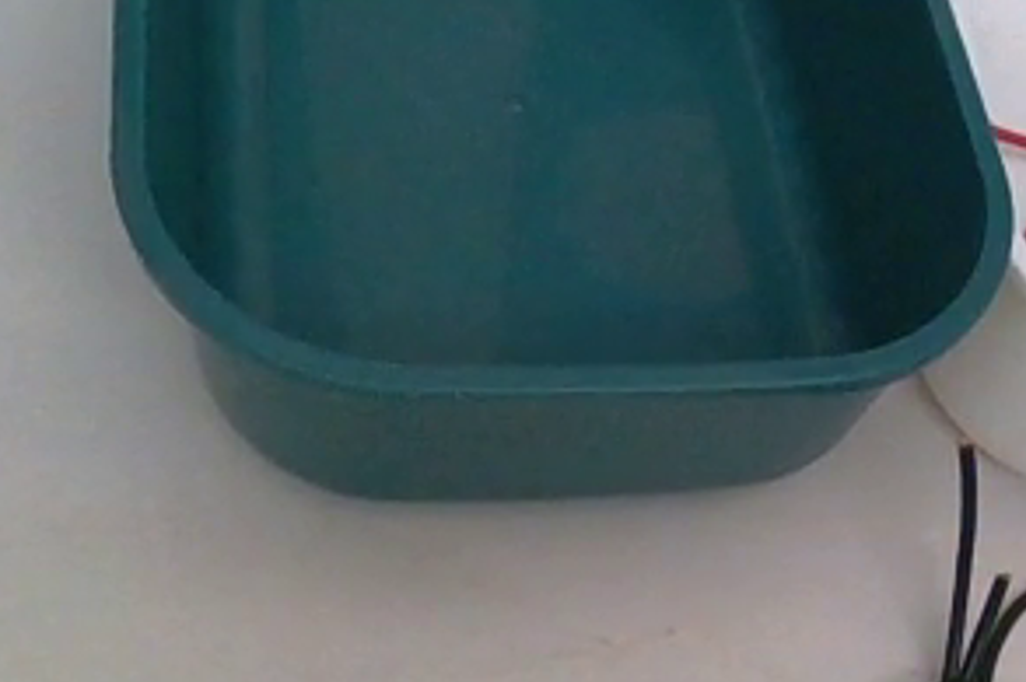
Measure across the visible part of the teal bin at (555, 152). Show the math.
Real size ≈ 16.3 cm
Edge pixels: (117, 57), (961, 57)
Apparent size = 961 - 117 = 844 px
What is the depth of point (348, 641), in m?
0.262
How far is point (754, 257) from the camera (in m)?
0.329
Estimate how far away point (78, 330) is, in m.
0.279
